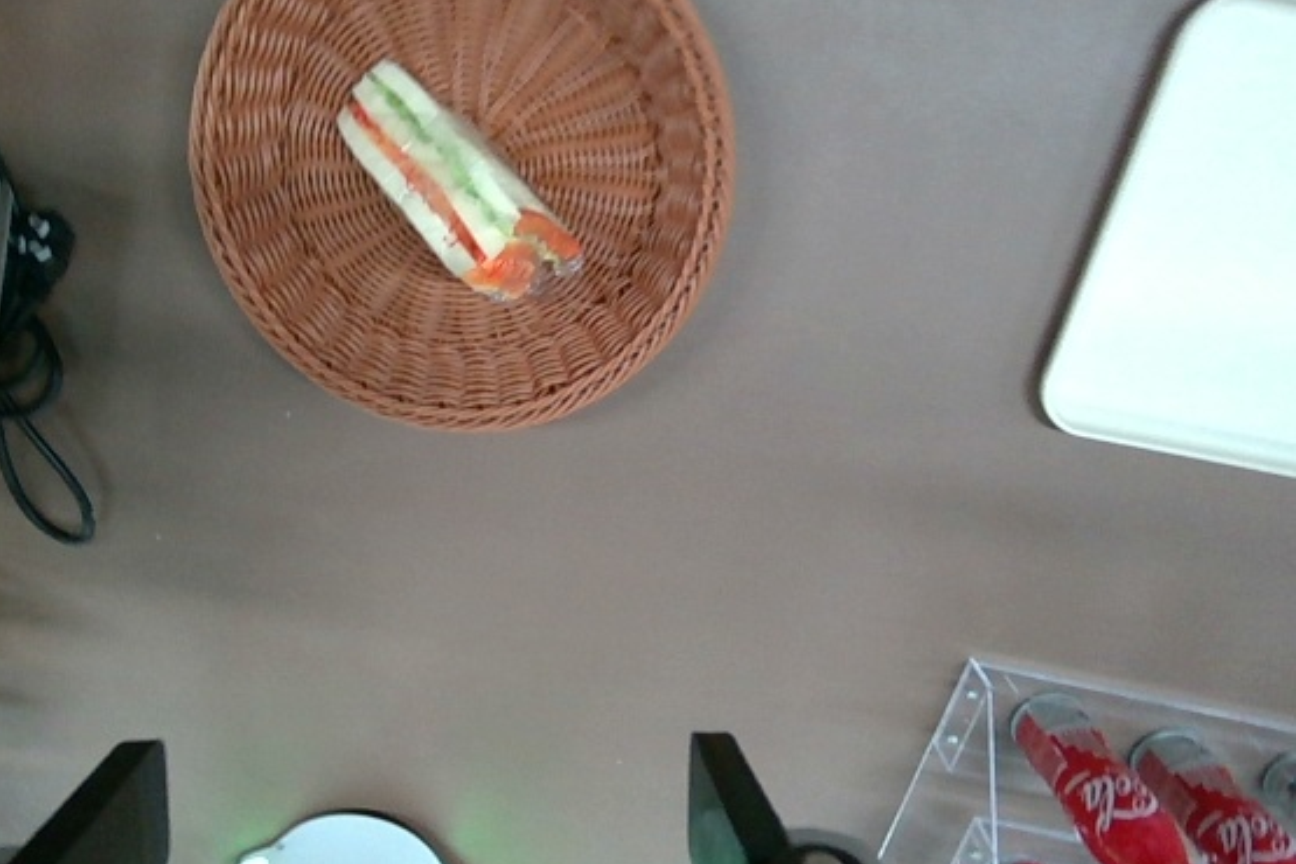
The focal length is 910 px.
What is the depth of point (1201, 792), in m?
0.607
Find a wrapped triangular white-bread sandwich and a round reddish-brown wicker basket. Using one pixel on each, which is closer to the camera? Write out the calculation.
Wrapped triangular white-bread sandwich: at (458, 180), depth ~ 44.0 cm
Round reddish-brown wicker basket: at (318, 321), depth ~ 53.6 cm
Comparison: 44.0 < 53.6
Closer: wrapped triangular white-bread sandwich
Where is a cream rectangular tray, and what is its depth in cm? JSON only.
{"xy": [1203, 297], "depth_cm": 54.4}
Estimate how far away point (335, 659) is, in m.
0.651
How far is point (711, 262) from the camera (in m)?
0.492
